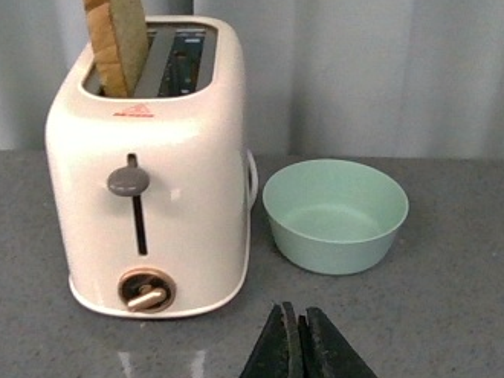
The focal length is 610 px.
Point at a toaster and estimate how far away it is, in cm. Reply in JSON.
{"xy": [155, 182], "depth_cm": 36.7}
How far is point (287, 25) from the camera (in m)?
0.59
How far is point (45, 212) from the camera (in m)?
0.57
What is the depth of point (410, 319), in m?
0.46
